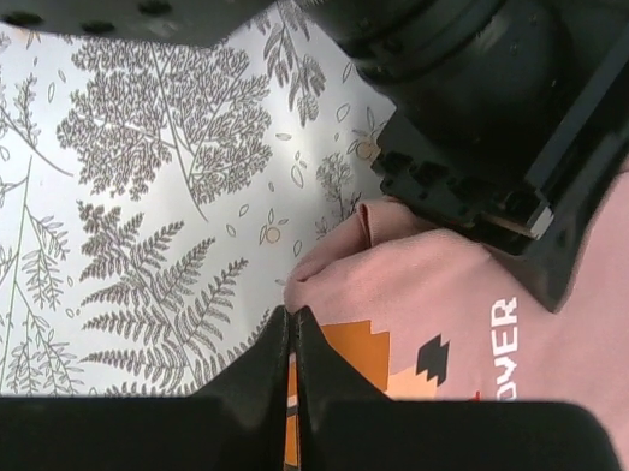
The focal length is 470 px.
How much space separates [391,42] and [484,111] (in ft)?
0.13

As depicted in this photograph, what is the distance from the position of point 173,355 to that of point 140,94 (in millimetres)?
134

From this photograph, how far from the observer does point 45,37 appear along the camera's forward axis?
229 mm

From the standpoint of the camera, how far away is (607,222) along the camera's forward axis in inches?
8.85

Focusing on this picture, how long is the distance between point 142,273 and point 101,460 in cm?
22.2

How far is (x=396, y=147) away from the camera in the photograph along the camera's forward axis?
0.19 meters

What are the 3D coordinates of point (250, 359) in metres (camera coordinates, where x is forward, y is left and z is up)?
(0.097, 0.013, -0.026)

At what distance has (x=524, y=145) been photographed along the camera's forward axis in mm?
152

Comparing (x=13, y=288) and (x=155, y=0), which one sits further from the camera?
(x=13, y=288)

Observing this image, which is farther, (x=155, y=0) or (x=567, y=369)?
(x=567, y=369)

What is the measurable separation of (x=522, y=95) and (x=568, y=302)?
12.2cm

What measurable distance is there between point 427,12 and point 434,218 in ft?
0.25

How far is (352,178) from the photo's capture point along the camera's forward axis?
0.791ft

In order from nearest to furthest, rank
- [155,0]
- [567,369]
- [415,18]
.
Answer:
[155,0], [415,18], [567,369]

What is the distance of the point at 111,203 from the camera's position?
0.24 meters

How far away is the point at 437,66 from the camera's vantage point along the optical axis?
13.4 cm

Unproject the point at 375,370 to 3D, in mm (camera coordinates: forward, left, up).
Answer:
(165, -21, -48)

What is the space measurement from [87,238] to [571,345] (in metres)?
0.25

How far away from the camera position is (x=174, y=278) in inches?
9.47

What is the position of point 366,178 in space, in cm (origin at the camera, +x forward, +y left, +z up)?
(24.1, -2.6, 2.9)

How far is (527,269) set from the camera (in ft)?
0.61

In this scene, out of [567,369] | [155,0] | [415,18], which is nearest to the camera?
[155,0]

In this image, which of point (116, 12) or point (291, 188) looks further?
point (291, 188)
